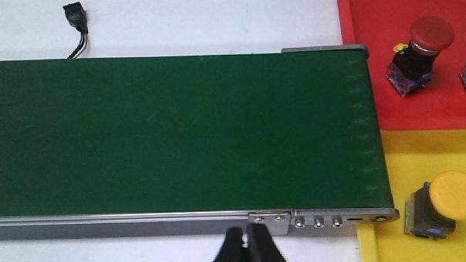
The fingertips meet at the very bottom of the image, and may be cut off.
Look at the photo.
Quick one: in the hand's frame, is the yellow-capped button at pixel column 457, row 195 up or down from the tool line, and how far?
Shift 6cm down.
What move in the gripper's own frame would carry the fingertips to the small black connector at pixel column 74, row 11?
Go 21cm left, 7cm up and 38cm forward.
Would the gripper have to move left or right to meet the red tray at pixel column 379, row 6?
Right!
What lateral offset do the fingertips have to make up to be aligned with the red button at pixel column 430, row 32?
From here, 16cm right.
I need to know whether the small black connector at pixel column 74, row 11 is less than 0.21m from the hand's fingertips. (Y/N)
N
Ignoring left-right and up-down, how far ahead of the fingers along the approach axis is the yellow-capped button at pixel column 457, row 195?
15cm from the fingertips.
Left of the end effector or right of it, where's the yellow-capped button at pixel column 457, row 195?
Should be right.
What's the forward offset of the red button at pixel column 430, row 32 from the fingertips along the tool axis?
Close to 26cm.
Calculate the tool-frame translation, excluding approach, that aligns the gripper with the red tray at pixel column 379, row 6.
You'd move 16cm right and 7cm up.
